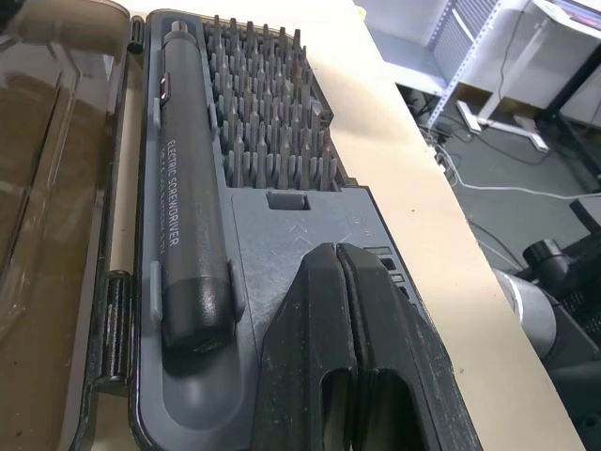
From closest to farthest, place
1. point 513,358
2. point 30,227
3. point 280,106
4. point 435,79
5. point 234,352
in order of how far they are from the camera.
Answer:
point 234,352 → point 30,227 → point 513,358 → point 280,106 → point 435,79

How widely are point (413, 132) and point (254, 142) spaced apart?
11.5cm

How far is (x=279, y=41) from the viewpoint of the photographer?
0.659 ft

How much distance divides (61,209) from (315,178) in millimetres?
84

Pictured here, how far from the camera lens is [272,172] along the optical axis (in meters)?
0.13

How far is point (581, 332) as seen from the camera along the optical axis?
280 millimetres

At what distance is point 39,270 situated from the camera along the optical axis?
99mm

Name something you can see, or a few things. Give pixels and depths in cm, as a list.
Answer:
- grey driver (183, 187): 10.2 cm

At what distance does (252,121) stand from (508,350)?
4.97 inches

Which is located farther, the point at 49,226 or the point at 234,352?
the point at 49,226

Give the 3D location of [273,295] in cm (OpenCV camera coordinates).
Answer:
(-0.7, 1.8, 9.8)

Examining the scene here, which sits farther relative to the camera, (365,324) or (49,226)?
(49,226)

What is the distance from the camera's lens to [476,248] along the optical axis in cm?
16.3

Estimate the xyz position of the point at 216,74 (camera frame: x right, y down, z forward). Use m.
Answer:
(-0.036, -0.066, 0.160)

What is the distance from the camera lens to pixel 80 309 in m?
0.10

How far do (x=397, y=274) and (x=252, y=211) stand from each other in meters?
0.05

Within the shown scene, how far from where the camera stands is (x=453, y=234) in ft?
0.54

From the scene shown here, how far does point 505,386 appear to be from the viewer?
119 mm
